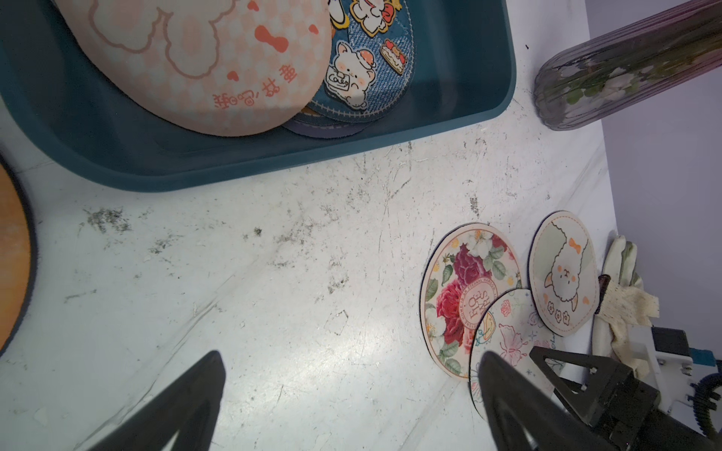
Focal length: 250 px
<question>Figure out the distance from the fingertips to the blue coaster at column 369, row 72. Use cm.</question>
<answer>approx 23.9 centimeters</answer>
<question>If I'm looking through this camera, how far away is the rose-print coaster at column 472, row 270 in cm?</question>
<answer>Close to 31.4 centimeters.</answer>
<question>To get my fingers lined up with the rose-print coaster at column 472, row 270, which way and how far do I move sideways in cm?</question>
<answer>About 14.3 centimeters right.</answer>
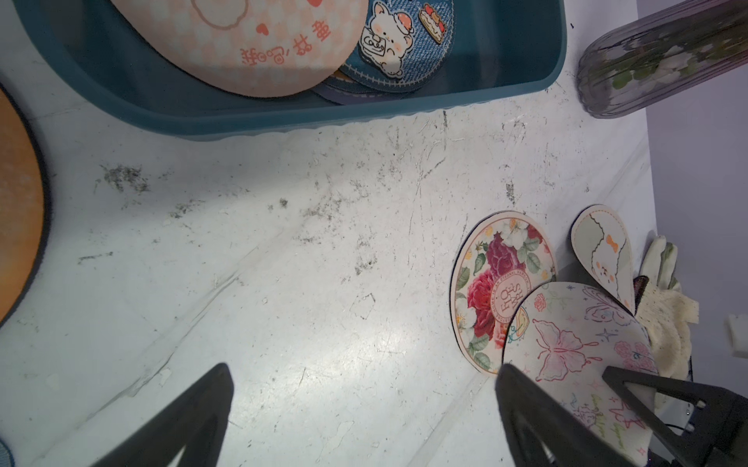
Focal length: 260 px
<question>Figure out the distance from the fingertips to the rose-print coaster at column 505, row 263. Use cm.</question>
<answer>approx 26.2 centimeters</answer>
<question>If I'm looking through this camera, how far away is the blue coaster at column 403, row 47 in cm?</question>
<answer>Close to 23.4 centimeters.</answer>
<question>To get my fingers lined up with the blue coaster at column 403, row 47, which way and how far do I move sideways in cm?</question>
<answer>About 3.0 centimeters right.</answer>
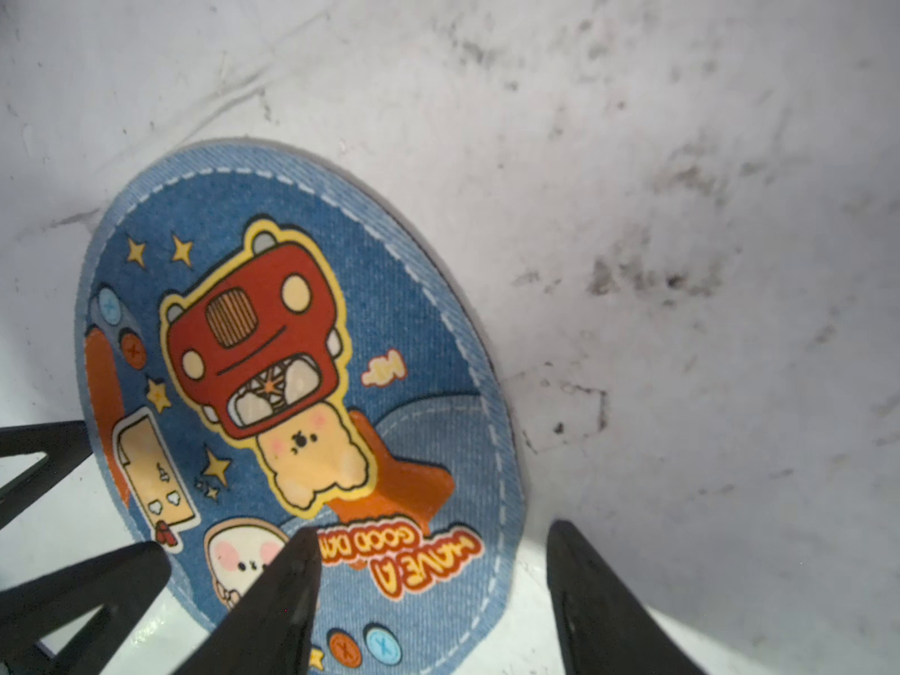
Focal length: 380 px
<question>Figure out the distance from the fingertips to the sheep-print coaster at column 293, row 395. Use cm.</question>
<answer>approx 5.7 centimeters</answer>
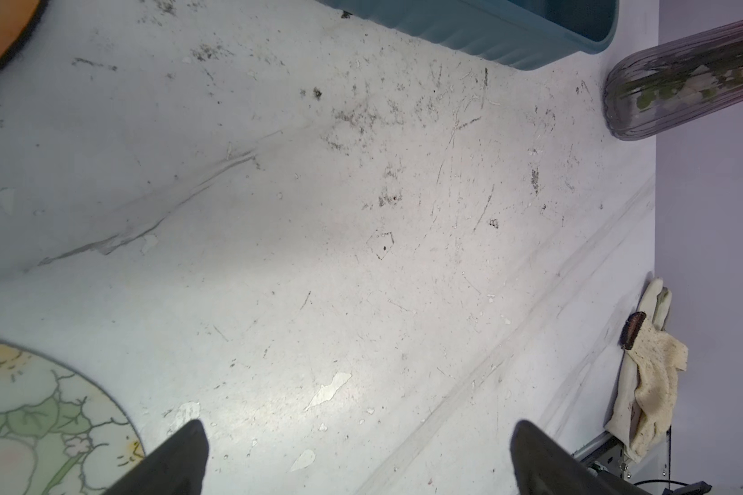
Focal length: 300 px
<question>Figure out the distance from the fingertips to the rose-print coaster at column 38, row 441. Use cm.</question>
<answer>approx 16.3 centimeters</answer>
